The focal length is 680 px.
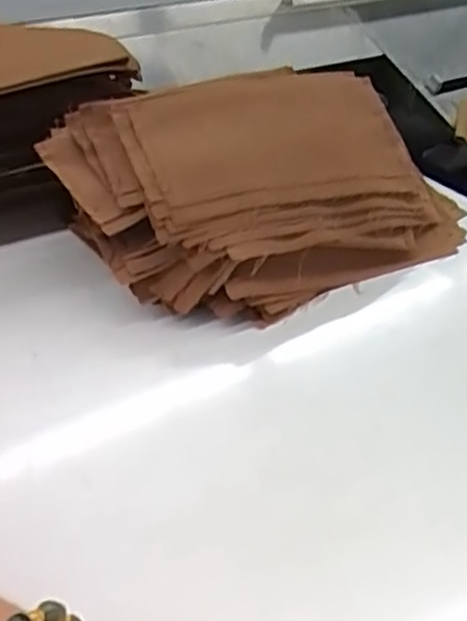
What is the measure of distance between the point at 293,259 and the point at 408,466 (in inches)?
7.01

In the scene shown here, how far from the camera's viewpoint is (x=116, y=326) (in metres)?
0.465

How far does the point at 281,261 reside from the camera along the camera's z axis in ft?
1.526

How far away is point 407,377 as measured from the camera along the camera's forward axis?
495 mm

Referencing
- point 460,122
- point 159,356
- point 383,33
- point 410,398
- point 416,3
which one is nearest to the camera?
point 159,356

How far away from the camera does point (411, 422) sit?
501 millimetres

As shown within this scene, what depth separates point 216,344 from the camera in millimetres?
456

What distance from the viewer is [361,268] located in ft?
1.648

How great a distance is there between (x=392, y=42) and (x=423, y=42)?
69 millimetres

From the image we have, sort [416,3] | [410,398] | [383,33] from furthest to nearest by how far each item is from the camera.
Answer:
[416,3] > [383,33] > [410,398]

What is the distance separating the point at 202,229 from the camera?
45.5cm

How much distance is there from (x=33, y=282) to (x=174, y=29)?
655 mm

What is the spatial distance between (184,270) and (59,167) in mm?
120

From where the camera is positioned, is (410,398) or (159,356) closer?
(159,356)

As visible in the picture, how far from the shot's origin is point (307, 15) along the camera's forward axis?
43.16 inches

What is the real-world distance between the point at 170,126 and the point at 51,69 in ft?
0.401

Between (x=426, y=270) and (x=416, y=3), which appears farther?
(x=416, y=3)

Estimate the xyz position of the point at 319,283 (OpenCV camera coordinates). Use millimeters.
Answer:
(62, -20, 487)

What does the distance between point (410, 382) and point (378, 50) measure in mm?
719

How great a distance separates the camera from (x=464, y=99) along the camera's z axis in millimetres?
1042

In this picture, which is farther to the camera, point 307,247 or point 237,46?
point 237,46

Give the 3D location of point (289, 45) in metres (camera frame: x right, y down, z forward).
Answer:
(0.086, -0.405, 1.019)

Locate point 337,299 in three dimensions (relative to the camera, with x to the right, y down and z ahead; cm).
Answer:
(7.5, -0.8, 48.6)
